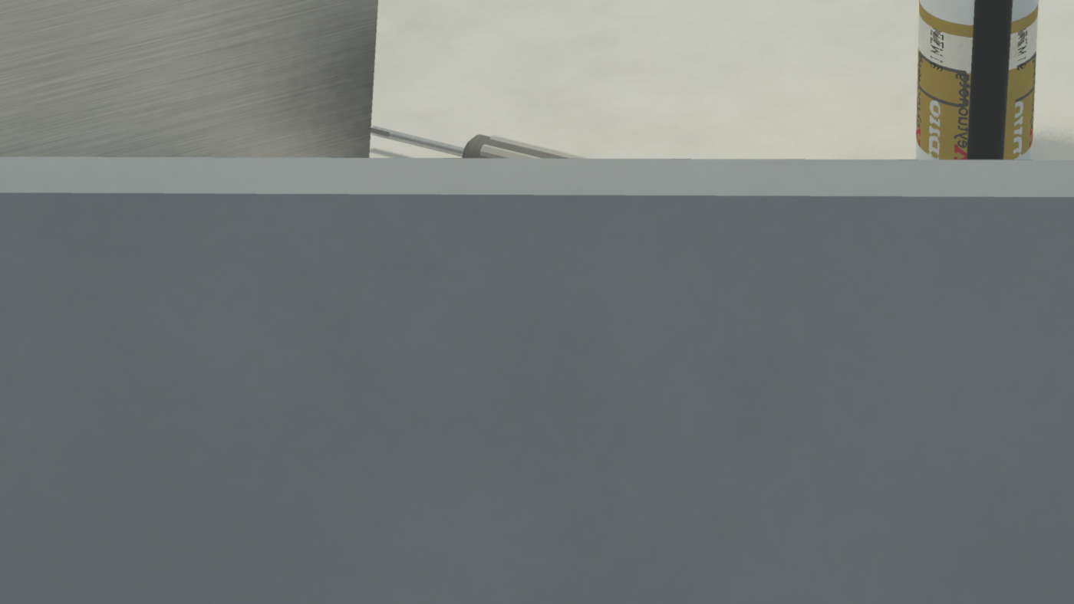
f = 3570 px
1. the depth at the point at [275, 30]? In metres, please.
about 1.35 m
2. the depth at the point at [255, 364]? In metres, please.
about 0.96 m
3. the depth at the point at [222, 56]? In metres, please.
about 1.35 m
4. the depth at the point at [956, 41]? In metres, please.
about 1.48 m
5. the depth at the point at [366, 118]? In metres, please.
about 1.41 m
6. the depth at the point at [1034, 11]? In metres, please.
about 1.49 m
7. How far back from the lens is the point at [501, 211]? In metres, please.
about 0.93 m
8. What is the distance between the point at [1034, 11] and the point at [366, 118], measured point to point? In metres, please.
about 0.29 m
